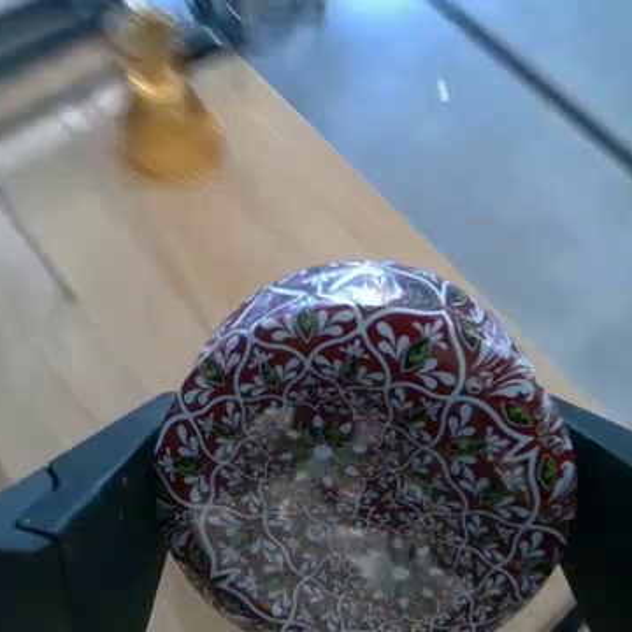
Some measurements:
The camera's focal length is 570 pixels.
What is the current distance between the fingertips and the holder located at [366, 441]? Approximately 1.2 in.
